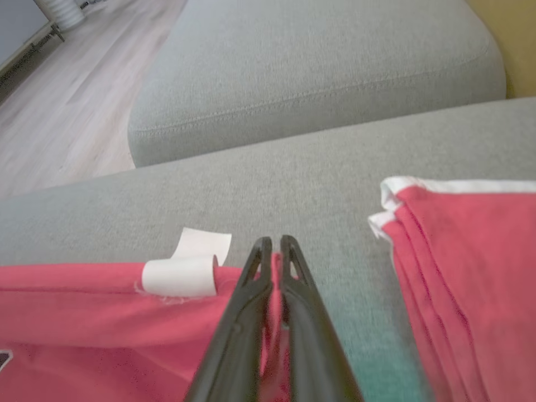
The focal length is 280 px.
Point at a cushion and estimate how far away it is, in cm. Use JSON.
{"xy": [276, 68], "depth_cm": 37.0}
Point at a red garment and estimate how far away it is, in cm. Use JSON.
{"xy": [511, 250], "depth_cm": 10.7}
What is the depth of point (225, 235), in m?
0.20
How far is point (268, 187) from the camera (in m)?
0.22
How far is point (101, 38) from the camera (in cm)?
194.6
